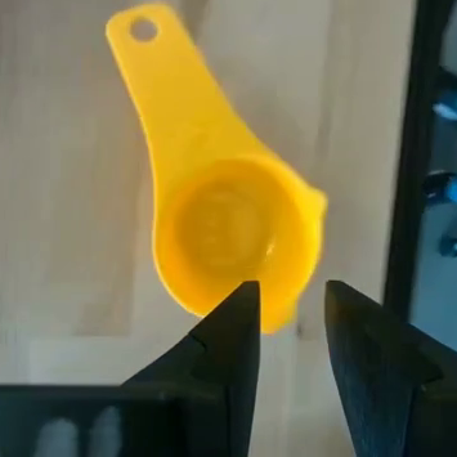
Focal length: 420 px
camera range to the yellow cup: 7 inches
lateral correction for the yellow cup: left
